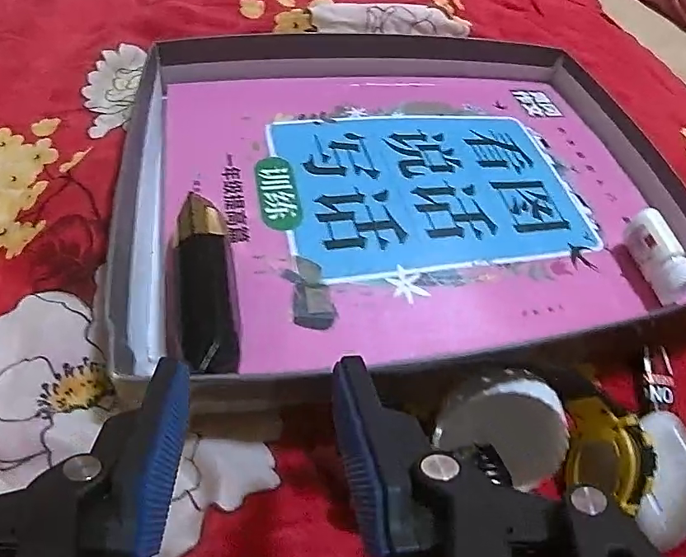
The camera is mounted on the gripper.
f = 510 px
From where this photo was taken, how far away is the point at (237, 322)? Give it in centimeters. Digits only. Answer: 19
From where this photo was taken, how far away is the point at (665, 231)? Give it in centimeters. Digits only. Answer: 23
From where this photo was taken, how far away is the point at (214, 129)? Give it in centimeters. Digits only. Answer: 27
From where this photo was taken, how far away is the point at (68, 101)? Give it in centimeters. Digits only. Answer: 27
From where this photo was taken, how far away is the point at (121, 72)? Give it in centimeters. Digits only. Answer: 29
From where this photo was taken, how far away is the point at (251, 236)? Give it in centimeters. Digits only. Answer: 22
